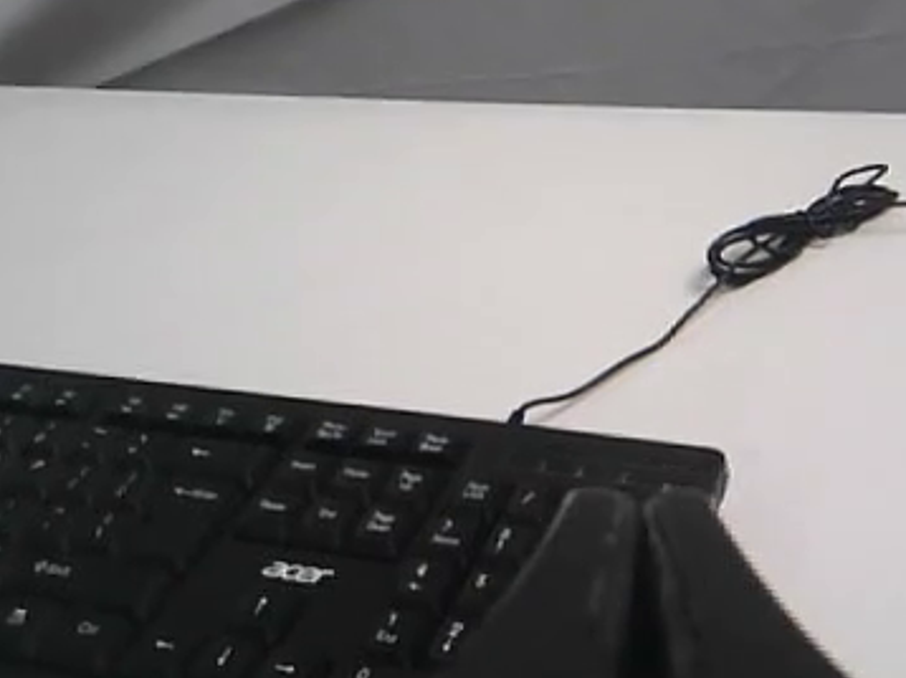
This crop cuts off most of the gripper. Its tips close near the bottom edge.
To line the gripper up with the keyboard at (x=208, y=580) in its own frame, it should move 12.1 cm left and 13.4 cm down.
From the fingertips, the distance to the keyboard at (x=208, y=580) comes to 28.3 cm.
